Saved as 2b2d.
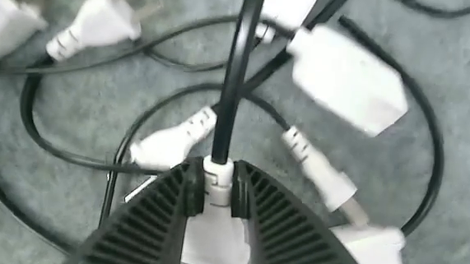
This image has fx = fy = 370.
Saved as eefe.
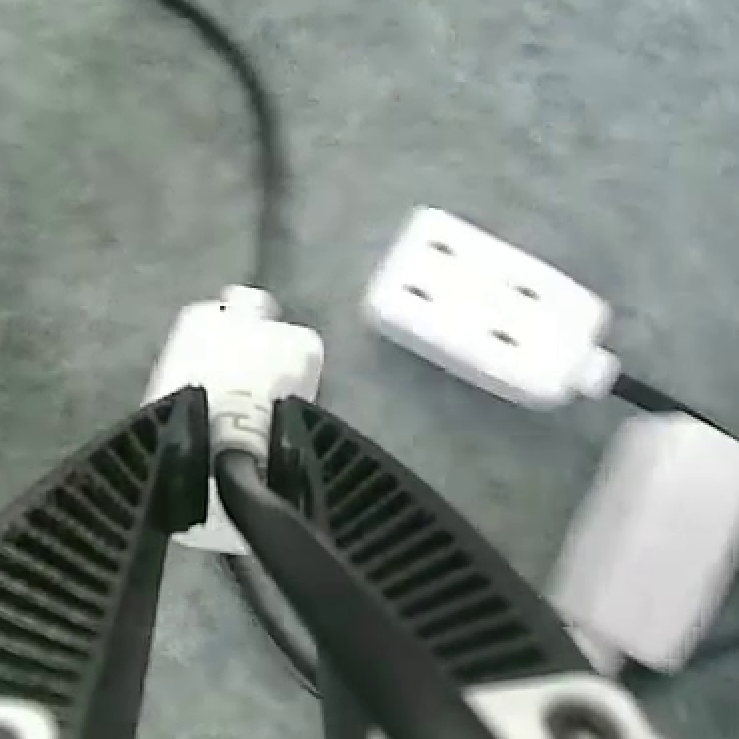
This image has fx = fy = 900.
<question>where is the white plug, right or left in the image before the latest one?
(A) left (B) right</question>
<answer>B</answer>
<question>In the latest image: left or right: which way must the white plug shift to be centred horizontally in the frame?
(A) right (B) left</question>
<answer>A</answer>
